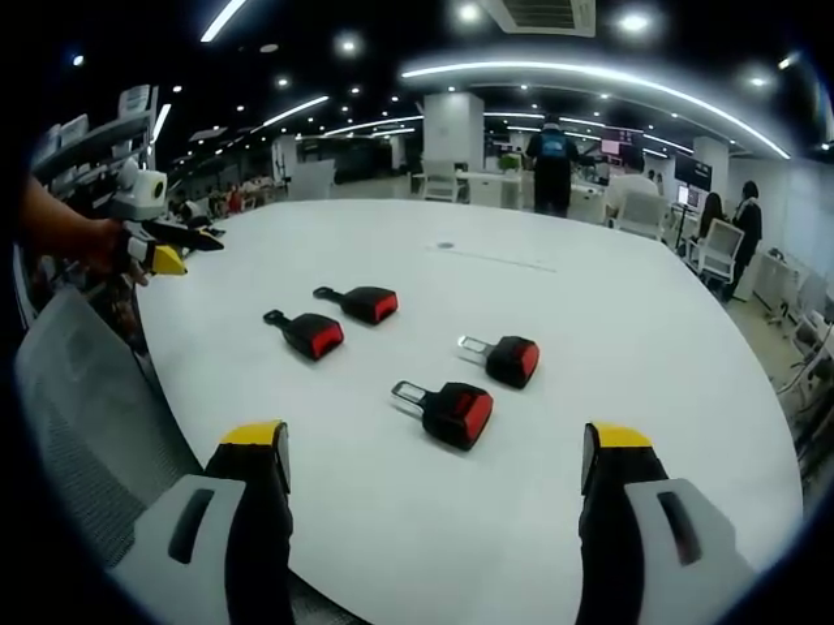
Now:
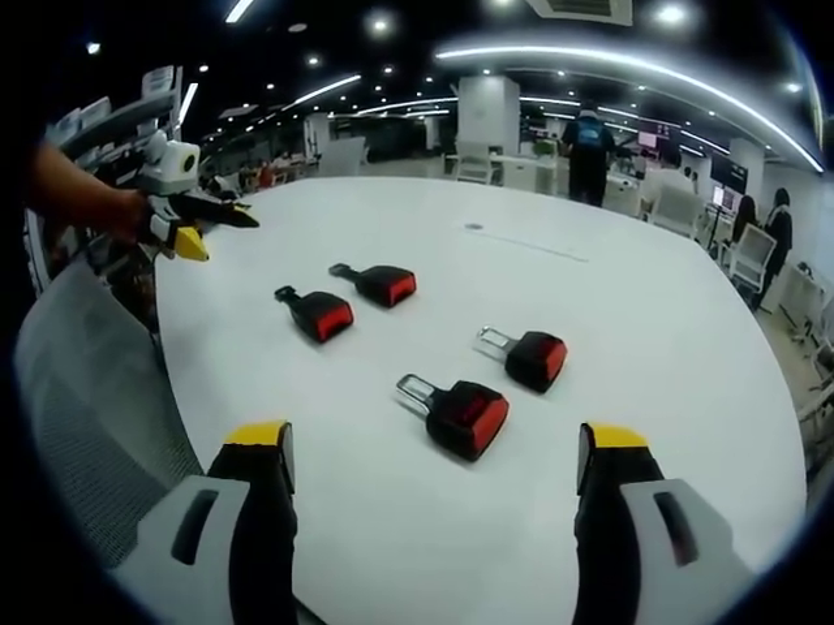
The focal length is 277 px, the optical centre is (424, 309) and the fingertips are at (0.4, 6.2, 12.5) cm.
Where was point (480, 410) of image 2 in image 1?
[469, 405]
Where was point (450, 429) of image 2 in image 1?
[444, 423]
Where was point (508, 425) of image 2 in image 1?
[494, 417]
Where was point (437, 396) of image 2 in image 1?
[428, 397]
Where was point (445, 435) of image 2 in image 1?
[439, 430]
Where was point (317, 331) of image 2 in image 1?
[311, 350]
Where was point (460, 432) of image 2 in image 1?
[454, 424]
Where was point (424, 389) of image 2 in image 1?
[416, 393]
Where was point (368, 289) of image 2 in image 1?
[353, 309]
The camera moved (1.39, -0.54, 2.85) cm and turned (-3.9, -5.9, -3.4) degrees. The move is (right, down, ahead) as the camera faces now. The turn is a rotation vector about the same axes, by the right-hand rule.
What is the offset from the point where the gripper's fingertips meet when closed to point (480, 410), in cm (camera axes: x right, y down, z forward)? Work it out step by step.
Match in image 1: (469, 405)
Lens distortion: small
With the camera's turn undone = (469, 405) rotated by (3.9, 5.9, 3.4) degrees = (492, 389)
Disparity in y = 389 - 410 = -21 px
Pixels from centre = 389 - 309 = 80 px
Depth = (focal length * move down - pixels from centre * move ahead) / disparity = (277 * (-0.54) - 80 * 2.85) / (-21) = (-149.58 - 228) / (-21) = -377.58 / (-21) = 18.0 cm
Right of the camera ~ 3.9 cm
Down from the camera ~ 7.0 cm
Offset = (right, down, depth) - fingertips = (3.9, 7.0, 18.0) - (0.4, 6.2, 12.5) = (3.5, 0.8, 5.5) cm
If I closed now, would that point be between the fingertips? no
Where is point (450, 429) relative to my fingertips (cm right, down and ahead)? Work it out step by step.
Match in image 1: (444, 423)
Lens distortion: small
With the camera's turn undone = (444, 423) rotated by (3.9, 5.9, 3.4) degrees = (466, 404)
Disparity in y = 404 - 429 = -25 px
Pixels from centre = 404 - 309 = 95 px
Depth = (focal length * move down - pixels from centre * move ahead) / disparity = (277 * (-0.54) - 95 * 2.85) / (-25) = (-149.58 - 270.75) / (-25) = -420.33 / (-25) = 16.8 cm
Right of the camera ~ 1.7 cm
Down from the camera ~ 7.8 cm
Offset = (right, down, depth) - fingertips = (1.7, 7.8, 16.8) - (0.4, 6.2, 12.5) = (1.3, 1.6, 4.3) cm
If I closed now, would that point be between the fingertips? no
